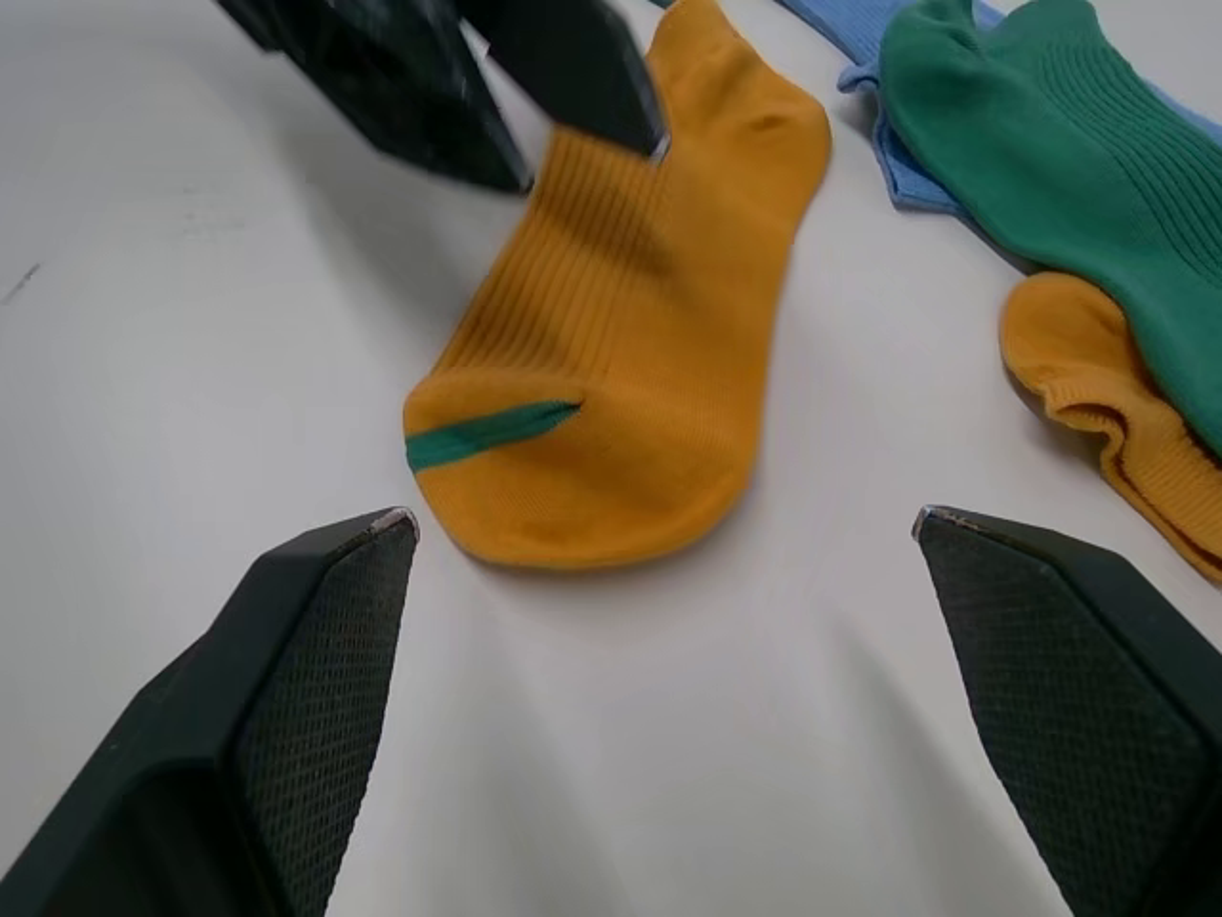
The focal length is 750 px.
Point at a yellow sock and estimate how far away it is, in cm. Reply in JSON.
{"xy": [583, 421], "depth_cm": 16.5}
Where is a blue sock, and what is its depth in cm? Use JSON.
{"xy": [863, 42], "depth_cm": 27.5}
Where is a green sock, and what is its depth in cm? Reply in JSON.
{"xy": [1028, 115], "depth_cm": 22.7}
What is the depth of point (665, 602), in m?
0.160
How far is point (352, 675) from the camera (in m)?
0.079
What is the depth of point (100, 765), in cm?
5.6
